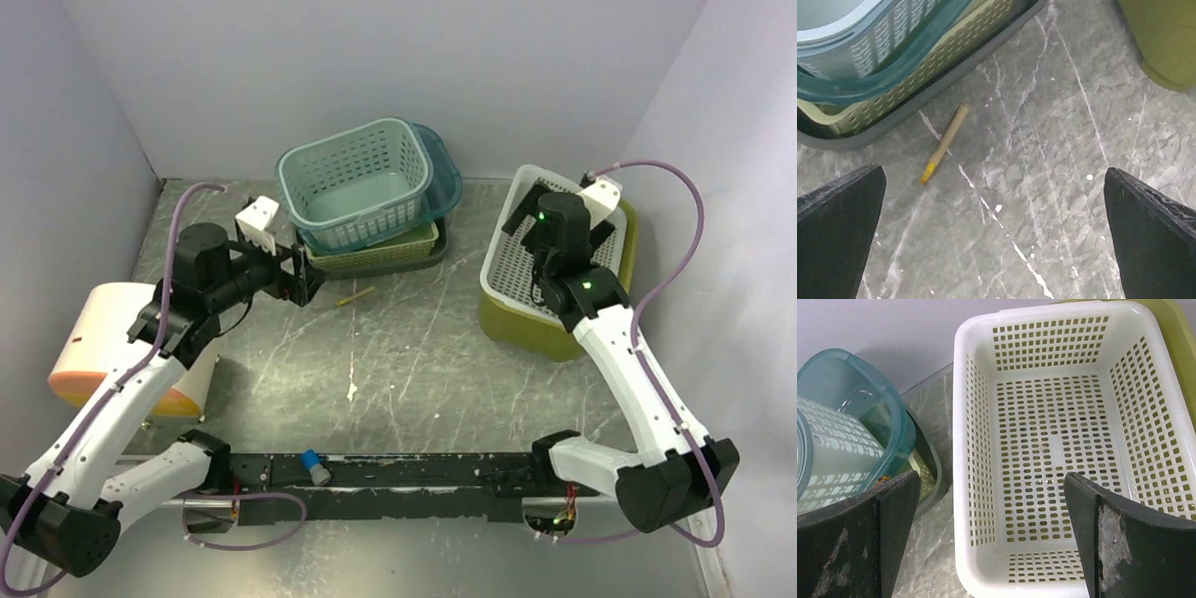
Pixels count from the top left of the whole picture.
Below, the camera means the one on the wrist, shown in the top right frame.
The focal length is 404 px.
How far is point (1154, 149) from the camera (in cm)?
49.1
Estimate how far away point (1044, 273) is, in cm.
41.1
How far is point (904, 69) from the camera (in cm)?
33.4
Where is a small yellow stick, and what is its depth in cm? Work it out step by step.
Pixel: (945, 144)
Edge pixels: (922, 183), (966, 104)
Apparent size = sqrt((966 - 922)^2 + (183 - 104)^2) = 90 px
Real size: about 10.2 cm
Distance from the camera = focal length * real size / apparent size = 404 * 10.2 / 90 = 45.8 cm
